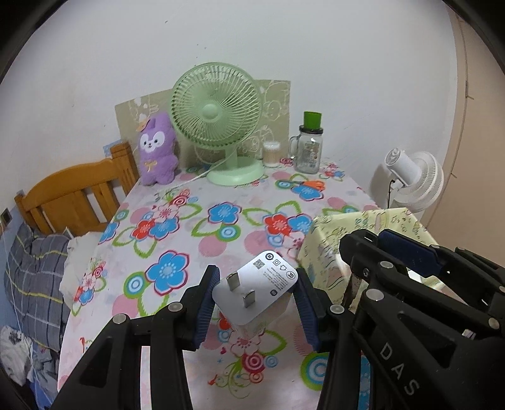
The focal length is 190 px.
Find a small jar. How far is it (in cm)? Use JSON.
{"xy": [270, 147], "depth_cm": 56.3}
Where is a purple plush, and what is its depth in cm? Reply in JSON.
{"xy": [158, 161], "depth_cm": 50.4}
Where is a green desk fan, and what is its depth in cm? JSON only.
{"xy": [214, 101], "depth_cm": 33.9}
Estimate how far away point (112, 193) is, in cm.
61.3
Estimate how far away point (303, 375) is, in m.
0.17
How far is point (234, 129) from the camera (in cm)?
39.1
